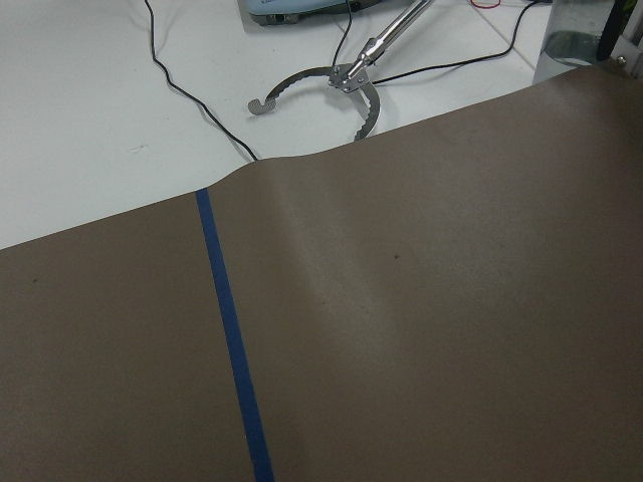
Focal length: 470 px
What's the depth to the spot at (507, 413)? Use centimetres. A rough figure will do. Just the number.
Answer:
26
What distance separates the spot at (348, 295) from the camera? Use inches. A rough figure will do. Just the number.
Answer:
12
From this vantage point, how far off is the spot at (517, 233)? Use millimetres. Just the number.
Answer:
322
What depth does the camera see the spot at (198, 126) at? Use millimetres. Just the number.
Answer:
577
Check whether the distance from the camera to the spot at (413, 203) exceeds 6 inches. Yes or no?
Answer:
yes
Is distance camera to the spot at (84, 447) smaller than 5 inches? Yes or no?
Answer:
no
